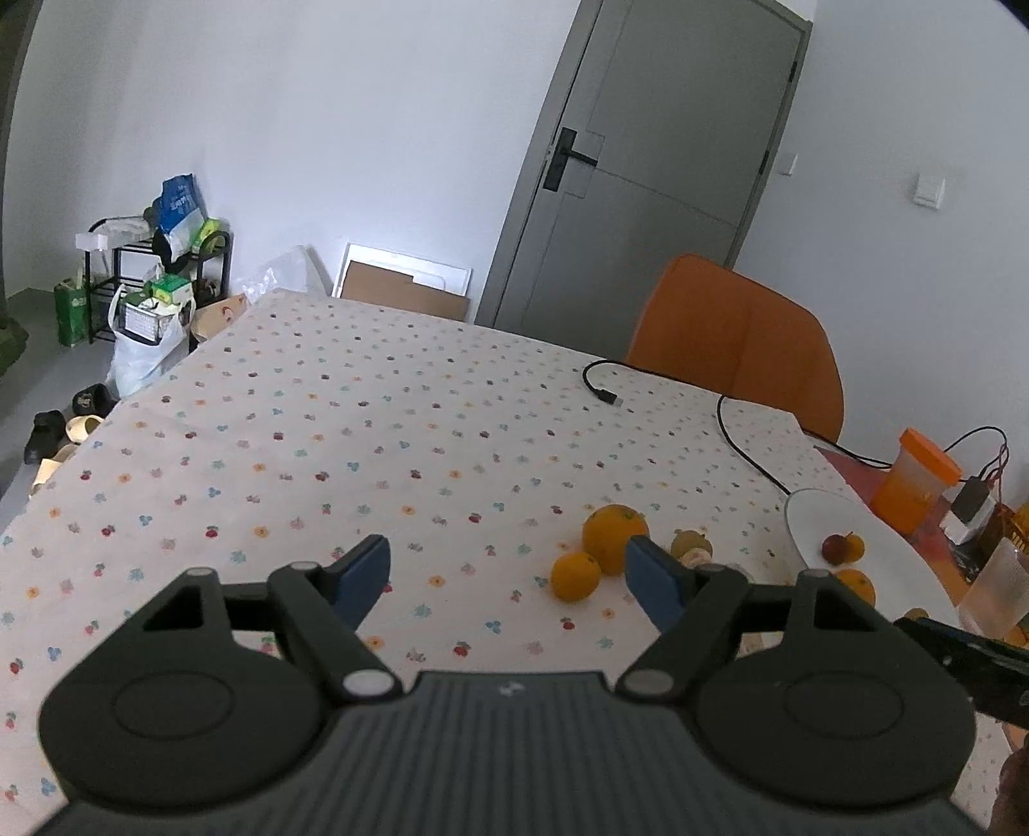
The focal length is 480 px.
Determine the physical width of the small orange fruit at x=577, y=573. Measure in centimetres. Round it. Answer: 3 cm
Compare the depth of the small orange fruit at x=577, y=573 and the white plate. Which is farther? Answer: the white plate
